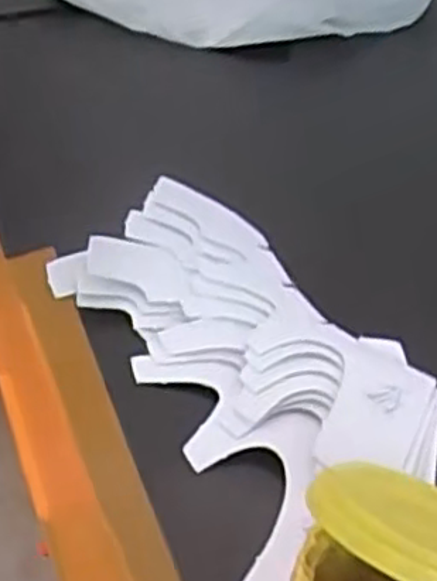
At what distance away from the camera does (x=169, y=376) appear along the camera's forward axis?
0.412 metres

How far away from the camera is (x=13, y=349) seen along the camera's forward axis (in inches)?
16.93

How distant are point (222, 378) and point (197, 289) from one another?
0.185ft

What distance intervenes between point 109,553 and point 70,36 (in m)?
0.472

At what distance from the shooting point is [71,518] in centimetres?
35.8

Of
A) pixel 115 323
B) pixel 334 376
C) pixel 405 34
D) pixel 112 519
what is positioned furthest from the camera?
pixel 405 34

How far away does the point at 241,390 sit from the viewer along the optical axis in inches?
15.65

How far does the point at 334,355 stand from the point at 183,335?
7.4 centimetres

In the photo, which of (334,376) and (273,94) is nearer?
(334,376)

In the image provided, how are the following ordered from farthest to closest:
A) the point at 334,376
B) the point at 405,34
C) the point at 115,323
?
the point at 405,34, the point at 115,323, the point at 334,376

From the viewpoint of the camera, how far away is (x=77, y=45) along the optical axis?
0.705 m

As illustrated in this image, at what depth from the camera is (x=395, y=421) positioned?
0.365 metres

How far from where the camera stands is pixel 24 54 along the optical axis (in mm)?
721

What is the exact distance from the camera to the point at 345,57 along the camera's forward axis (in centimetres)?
68.5

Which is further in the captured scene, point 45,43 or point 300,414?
point 45,43

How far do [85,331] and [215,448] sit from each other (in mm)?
105

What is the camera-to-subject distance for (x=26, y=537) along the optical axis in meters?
1.143

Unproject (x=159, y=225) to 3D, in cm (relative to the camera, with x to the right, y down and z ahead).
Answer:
(-3.2, -3.3, 47.6)

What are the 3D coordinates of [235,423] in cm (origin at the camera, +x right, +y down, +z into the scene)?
(0.7, 6.0, 38.5)

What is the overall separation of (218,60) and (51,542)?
42.9 cm

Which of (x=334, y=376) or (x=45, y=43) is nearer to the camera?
(x=334, y=376)

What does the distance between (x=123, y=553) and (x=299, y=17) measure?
1.446 feet

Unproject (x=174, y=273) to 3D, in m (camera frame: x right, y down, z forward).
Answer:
(-0.023, -0.007, 0.451)
